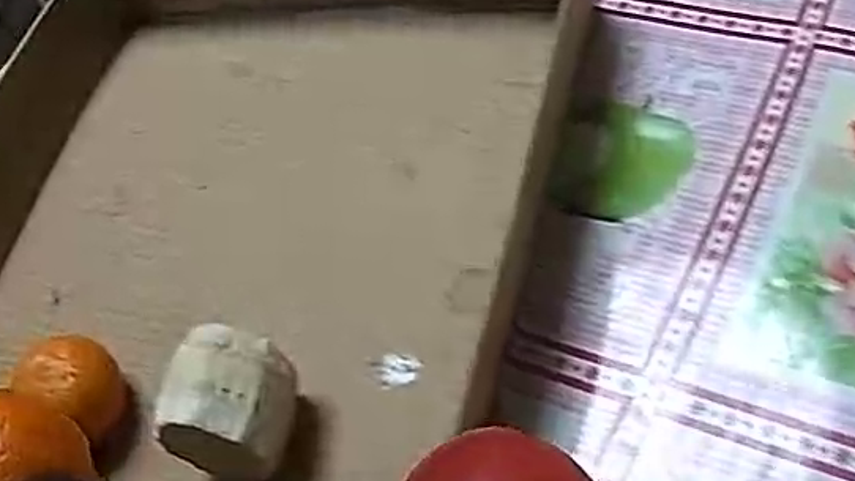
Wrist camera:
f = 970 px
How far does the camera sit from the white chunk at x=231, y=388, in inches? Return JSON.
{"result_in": 9.0}
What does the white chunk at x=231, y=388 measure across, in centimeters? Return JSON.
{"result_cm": 3.4}
